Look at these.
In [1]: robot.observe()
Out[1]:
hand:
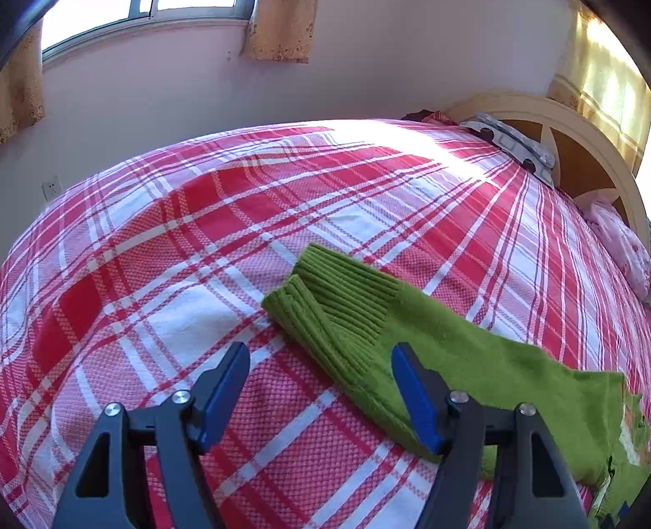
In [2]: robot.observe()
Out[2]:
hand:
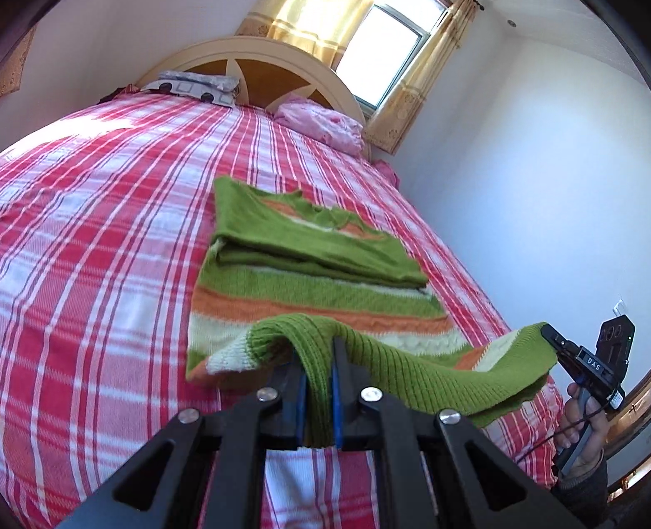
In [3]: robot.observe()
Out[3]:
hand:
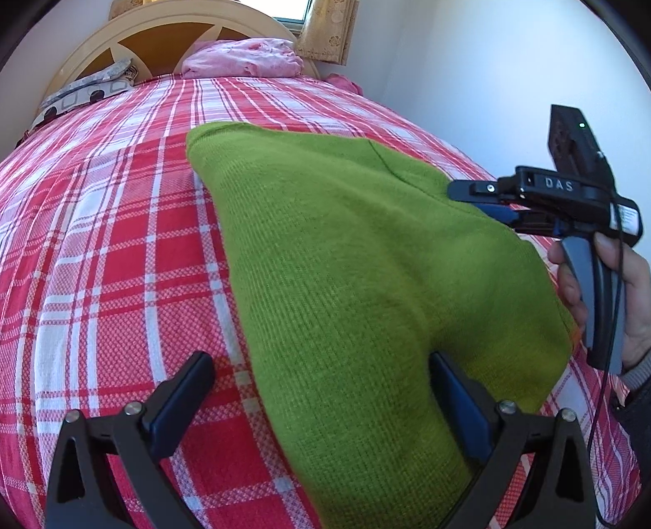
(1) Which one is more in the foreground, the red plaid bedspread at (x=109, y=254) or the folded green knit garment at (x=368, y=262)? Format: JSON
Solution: {"value": "folded green knit garment"}
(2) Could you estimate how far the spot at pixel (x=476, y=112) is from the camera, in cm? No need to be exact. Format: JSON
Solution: {"value_cm": 110}
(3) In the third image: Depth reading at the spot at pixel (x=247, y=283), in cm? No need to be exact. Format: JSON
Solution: {"value_cm": 10}
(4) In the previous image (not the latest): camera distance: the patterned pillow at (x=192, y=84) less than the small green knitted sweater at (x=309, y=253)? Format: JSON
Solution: {"value": false}
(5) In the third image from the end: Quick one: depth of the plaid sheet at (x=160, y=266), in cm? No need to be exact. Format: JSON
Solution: {"value_cm": 14}
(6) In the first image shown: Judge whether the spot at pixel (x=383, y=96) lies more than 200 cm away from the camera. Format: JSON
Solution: {"value": false}
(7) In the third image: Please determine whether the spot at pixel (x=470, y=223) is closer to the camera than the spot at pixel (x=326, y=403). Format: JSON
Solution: {"value": false}
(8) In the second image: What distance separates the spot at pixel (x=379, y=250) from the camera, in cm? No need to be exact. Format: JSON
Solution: {"value_cm": 47}
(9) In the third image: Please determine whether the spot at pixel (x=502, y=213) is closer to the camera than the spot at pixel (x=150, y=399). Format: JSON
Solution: {"value": false}
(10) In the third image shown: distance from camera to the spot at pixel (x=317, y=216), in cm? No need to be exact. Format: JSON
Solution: {"value_cm": 11}
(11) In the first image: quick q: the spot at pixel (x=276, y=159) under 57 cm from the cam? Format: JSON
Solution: {"value": true}
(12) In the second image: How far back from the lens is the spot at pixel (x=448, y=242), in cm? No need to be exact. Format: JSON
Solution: {"value_cm": 187}
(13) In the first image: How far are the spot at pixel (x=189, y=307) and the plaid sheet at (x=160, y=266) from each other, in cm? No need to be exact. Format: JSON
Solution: {"value_cm": 4}
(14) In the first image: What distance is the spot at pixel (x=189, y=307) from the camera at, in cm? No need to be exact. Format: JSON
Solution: {"value_cm": 13}
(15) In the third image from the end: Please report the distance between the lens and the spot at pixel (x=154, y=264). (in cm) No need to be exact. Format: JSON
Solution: {"value_cm": 14}
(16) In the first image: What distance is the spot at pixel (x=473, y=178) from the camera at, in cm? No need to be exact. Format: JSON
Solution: {"value_cm": 42}
